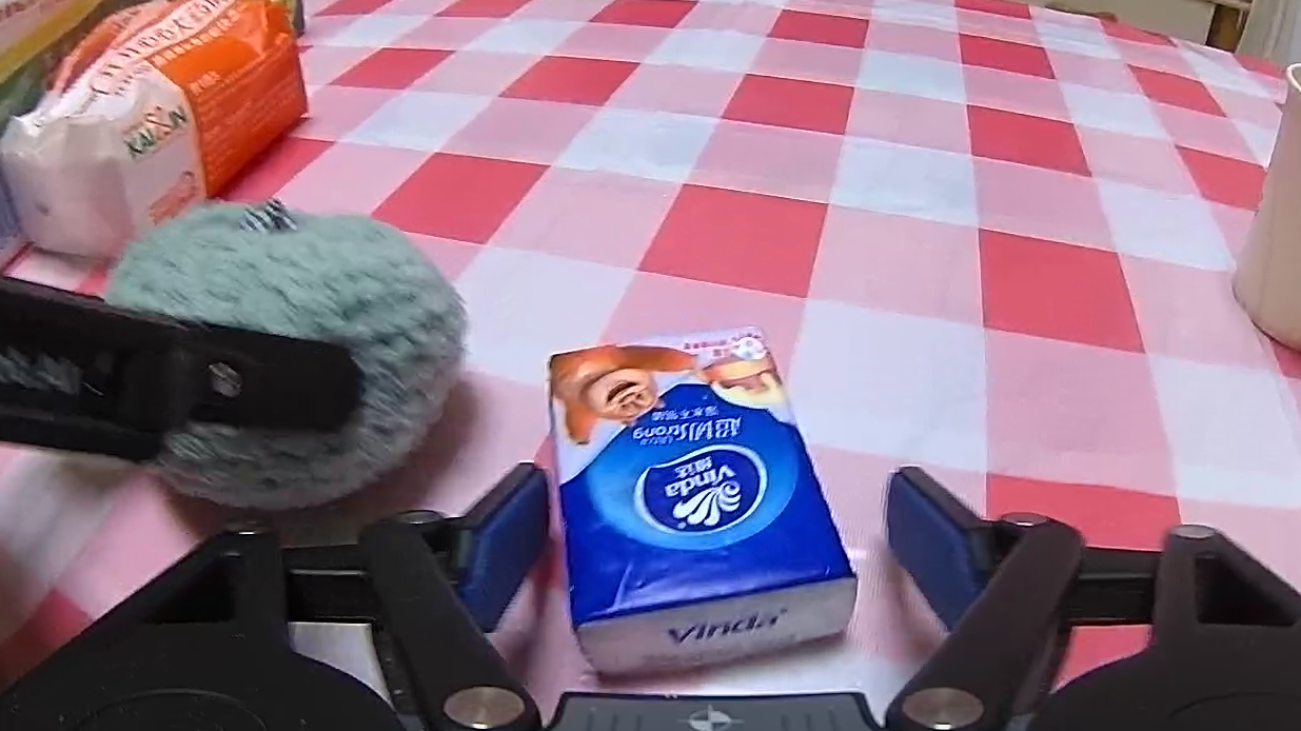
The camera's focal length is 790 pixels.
Q: closer to camera: the blue tissue pack at pixel column 700, row 538 or the green knitted ball?
A: The blue tissue pack.
Q: How far should the jaws open to grab the blue tissue pack at pixel column 700, row 538?
A: 4.2 cm.
